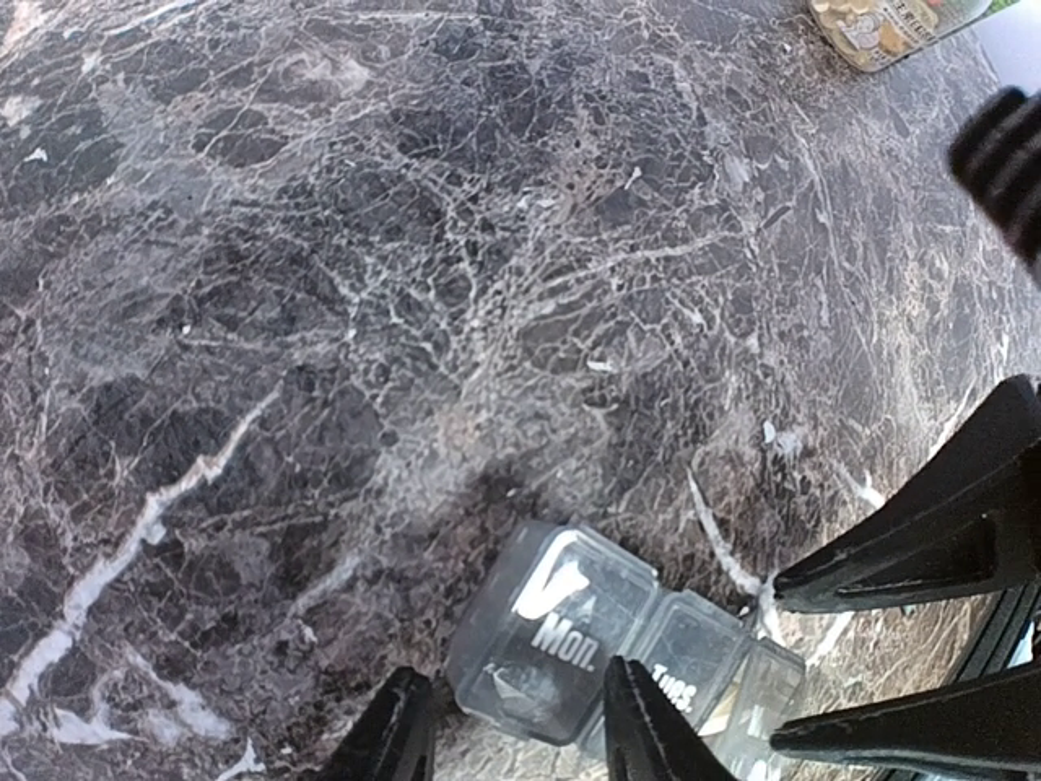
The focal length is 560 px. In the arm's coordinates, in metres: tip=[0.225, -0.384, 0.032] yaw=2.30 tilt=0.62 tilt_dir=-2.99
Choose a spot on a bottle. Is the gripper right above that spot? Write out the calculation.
Bottle: at (872, 33)
Where the gripper would land: (519, 688)
Error right in the image: about 0.156 m
Error up in the image: about 0.203 m
Image right, in the arm's axes = (cos(yaw), sin(yaw)) = (cos(2.30), sin(2.30)) = (-0.666, 0.746)
Image up, in the arm's axes = (-sin(yaw), cos(yaw)) = (-0.746, -0.666)
Move = error right * image right + error up * image up = 0.156 * (-0.666, 0.746) + 0.203 * (-0.746, -0.666) = (-0.255, -0.019) m
Target = tip + move = (0.225, -0.384) + (-0.255, -0.019) = (-0.030, -0.403) m
Distance to move = sqrt((-0.255)^2 + (-0.019)^2) = 0.256 m
Lined up (within 0.02 m)? 0.256 >= 0.02, so no
